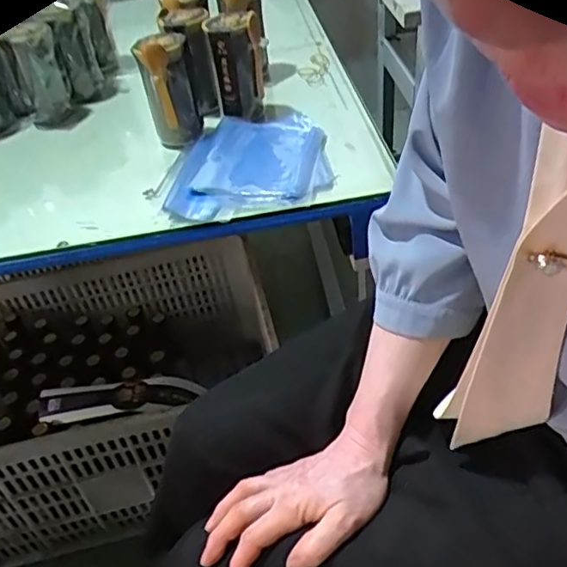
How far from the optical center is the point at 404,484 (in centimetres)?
49.2

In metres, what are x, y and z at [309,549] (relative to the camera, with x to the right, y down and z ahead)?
(0.021, 0.210, 0.476)

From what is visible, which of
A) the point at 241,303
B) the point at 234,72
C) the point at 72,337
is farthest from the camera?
the point at 241,303

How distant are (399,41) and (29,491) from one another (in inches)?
34.24

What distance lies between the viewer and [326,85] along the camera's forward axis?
0.886 meters

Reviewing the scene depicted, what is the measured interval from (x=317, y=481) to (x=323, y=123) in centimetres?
48.4

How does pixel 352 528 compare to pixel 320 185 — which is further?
pixel 320 185

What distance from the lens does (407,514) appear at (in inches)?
18.58

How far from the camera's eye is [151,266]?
1179 millimetres

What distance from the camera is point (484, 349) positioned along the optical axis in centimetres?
38.5

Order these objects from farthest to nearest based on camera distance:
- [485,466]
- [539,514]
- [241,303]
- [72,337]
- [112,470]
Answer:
[241,303] > [72,337] > [112,470] > [485,466] > [539,514]

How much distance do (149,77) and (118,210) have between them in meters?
0.323

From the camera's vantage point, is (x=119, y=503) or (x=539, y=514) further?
(x=119, y=503)

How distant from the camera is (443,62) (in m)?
0.360

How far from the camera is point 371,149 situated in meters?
0.740

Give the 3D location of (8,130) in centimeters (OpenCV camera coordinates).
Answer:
(-42.0, -23.4, 91.6)

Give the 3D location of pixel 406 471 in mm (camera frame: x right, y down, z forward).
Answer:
(102, 156, 498)

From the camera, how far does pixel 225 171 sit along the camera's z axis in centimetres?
71.5

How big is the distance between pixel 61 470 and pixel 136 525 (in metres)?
0.199

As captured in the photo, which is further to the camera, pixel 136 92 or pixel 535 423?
pixel 136 92

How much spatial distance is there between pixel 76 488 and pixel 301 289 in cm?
61.4

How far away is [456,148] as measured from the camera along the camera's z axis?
381 millimetres

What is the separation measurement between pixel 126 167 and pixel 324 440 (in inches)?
25.73
